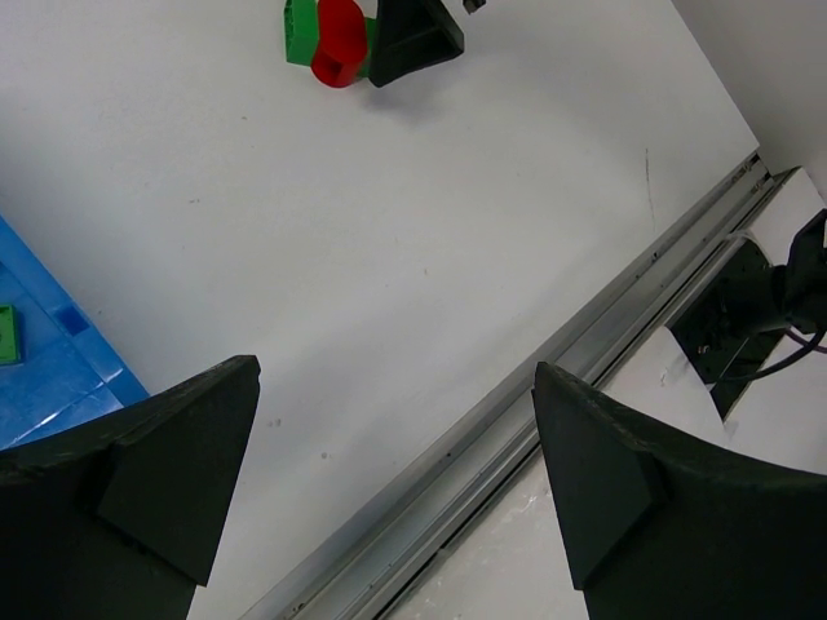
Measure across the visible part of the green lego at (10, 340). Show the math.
Real span ≈ 3.1 cm
Endpoints: (10, 306), (10, 363)
Apparent span = 363 - 306 = 57 px
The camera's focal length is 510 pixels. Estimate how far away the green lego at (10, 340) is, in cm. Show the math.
Depth = focal length × real span / apparent span = 510 × 3.1 / 57 = 27.7 cm
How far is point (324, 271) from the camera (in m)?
0.38
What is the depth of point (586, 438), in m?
0.10
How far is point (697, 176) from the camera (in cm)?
59.7
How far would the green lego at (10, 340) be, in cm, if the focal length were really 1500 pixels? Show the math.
Depth = focal length × real span / apparent span = 1500 × 3.1 / 57 = 81.6 cm
